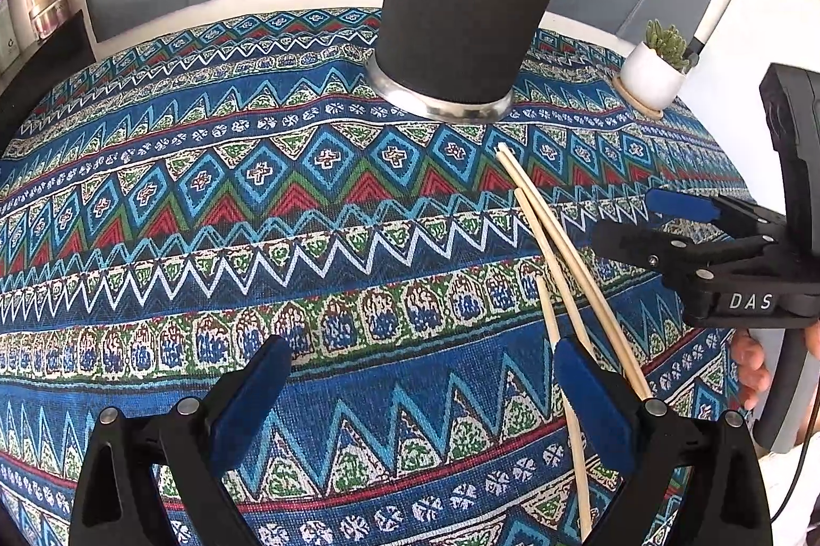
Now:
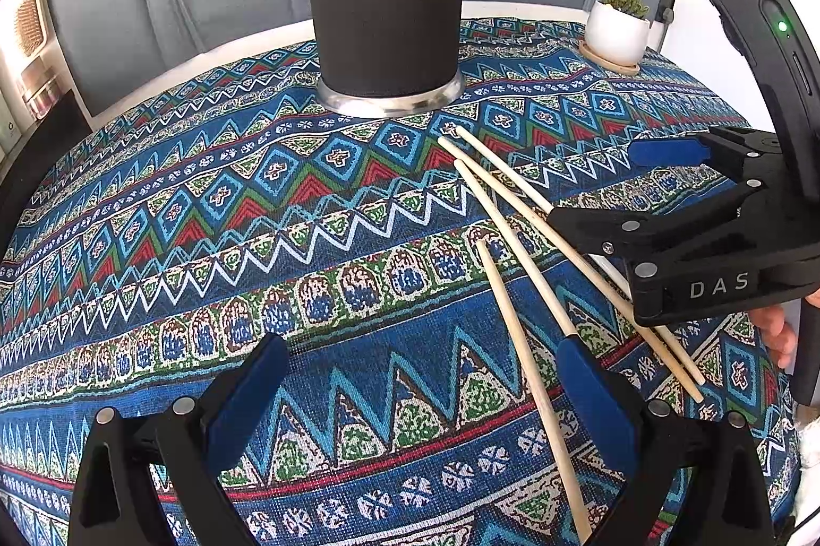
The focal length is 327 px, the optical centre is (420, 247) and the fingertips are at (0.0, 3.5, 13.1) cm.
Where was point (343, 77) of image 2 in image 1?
[404, 66]
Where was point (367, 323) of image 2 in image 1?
[429, 344]
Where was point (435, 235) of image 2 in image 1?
[491, 264]
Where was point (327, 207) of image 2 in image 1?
[387, 213]
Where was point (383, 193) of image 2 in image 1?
[443, 209]
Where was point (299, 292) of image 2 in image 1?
[362, 306]
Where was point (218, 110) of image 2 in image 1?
[251, 66]
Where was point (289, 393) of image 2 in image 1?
[351, 408]
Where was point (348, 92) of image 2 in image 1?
[402, 82]
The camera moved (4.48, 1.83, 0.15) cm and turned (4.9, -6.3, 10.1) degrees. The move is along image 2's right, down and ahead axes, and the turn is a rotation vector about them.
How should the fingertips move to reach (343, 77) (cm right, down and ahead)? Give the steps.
Same point in image 1: (404, 66)
Lens distortion: too large to triangulate
Depth ≈ 19.1 cm
Right of the camera ≈ -5.1 cm
Down from the camera ≈ -11.2 cm
Offset = (right, down, depth) − fingertips = (-5.1, -11.2, 19.1) − (0.0, 3.5, 13.1) = (-5.1, -14.7, 6.0) cm
Between the fingers? no
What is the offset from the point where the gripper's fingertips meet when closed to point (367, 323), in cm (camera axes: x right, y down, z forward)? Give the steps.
Same point in image 1: (429, 344)
Lens distortion: small
With the camera's turn undone = (429, 344) rotated by (-4.9, 6.3, -10.1) degrees = (486, 370)
Parallax in x = 486 − 367 = 119 px
Pixels from centre = 486 − 420 = 66 px
Depth = (focal length × move right − pixels from centre × move ahead) ÷ parallax = (327 × 4.48 − 66 × 0.15) ÷ 119 = (1464.96 − 9.9) ÷ 119 = 1455.06 ÷ 119 = 12.2 cm
Right of the camera = (x − centre x) × depth ÷ focal length = (367 − 420) × 12.2 ÷ 327 = -2.0 cm
Down from the camera = (y − centre y) × depth ÷ focal length = (323 − 247) × 12.2 ÷ 327 = 2.8 cm
Offset = (right, down, depth) − fingertips = (-2.0, 2.8, 12.2) − (0.0, 3.5, 13.1) = (-2.0, -0.7, -0.9) cm
Between the fingers? maybe
